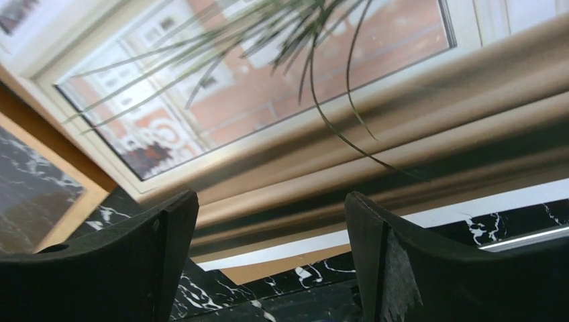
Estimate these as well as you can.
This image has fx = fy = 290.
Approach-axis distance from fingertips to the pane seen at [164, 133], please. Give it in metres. 0.086
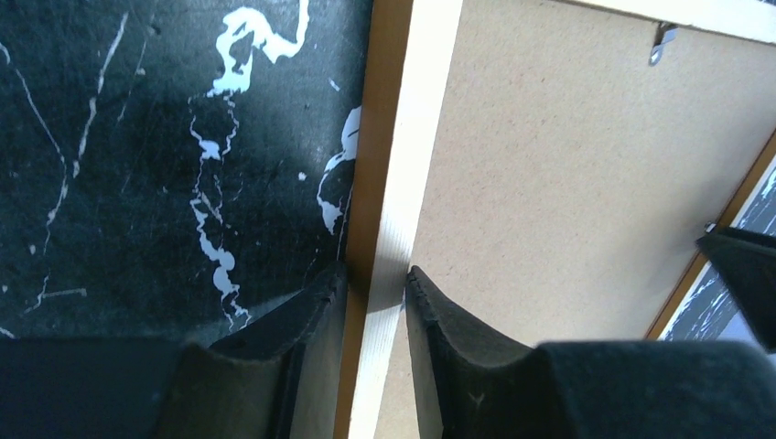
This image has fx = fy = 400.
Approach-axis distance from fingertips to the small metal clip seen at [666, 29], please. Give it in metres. 0.081
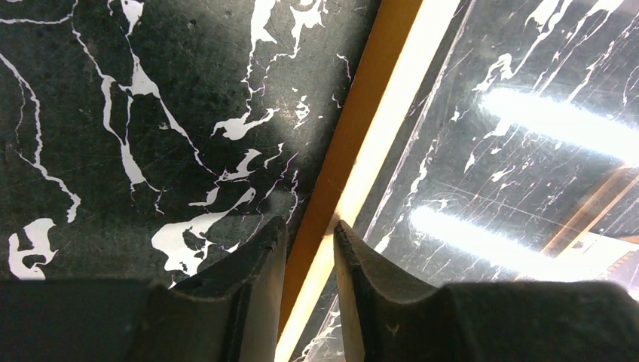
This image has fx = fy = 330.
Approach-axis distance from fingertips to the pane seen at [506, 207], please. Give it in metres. 0.072
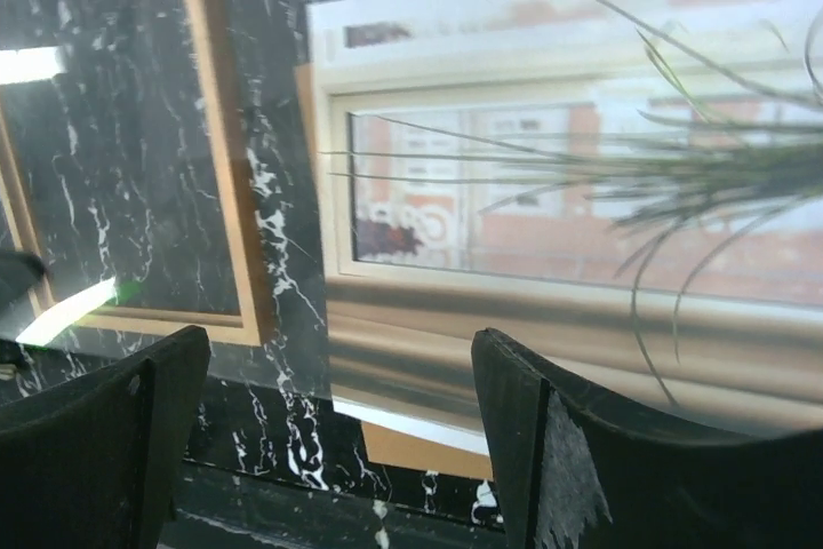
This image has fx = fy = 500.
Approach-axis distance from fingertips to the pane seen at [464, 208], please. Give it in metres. 0.147
